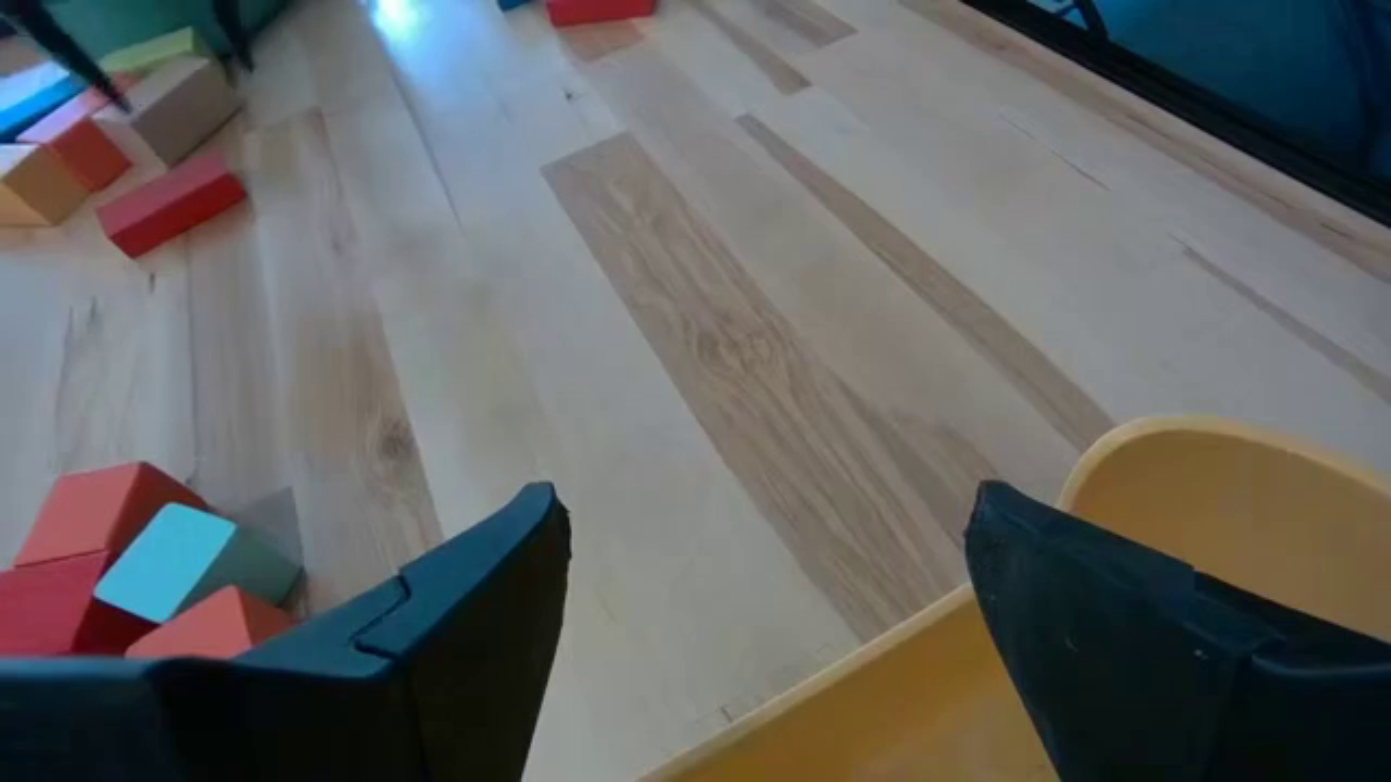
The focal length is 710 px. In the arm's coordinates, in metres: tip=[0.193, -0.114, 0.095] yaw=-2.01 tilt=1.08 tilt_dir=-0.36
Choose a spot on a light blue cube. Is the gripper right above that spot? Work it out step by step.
Light blue cube: pixel (196, 555)
Going straight down, the gripper lands at: (796, 708)
Error right in the picture ≈ -0.161 m
Error up in the picture ≈ 0.036 m
Picture right, in the arm's axes = (cos(yaw), sin(yaw)) = (cos(-2.01), sin(-2.01)) = (-0.425, -0.905)
Picture up, in the arm's axes = (-sin(yaw), cos(yaw)) = (0.905, -0.425)
Move = error right × picture right + error up × picture up = -0.161 × (-0.425, -0.905) + 0.036 × (0.905, -0.425) = (0.101, 0.130) m
New position = tip + move = (0.193, -0.114) + (0.101, 0.130) = (0.294, 0.016) m
Distance to move = √(0.101² + 0.130²) = 0.165 m
Lined up (within 0.02 m)? 0.165 ≥ 0.02, so no
